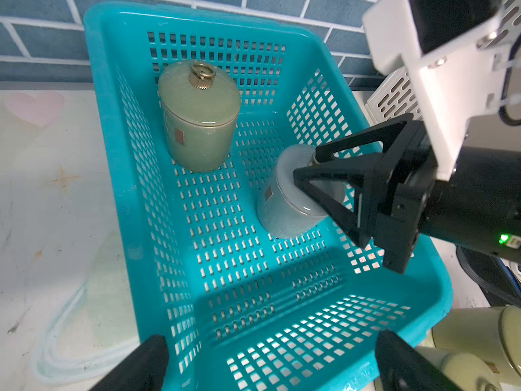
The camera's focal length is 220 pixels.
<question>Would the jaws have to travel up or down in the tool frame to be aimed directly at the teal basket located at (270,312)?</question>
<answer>down</answer>
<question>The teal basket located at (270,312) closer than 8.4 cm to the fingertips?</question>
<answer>no</answer>
